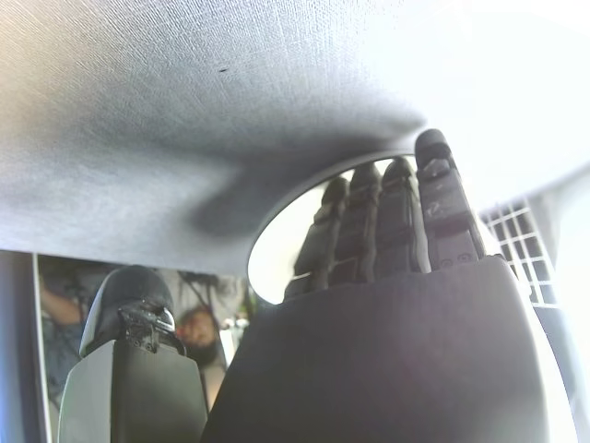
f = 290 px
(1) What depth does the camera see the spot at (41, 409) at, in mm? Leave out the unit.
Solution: 425
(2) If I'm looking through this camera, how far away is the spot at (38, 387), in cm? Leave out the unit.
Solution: 43
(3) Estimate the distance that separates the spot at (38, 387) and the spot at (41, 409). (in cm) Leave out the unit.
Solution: 3
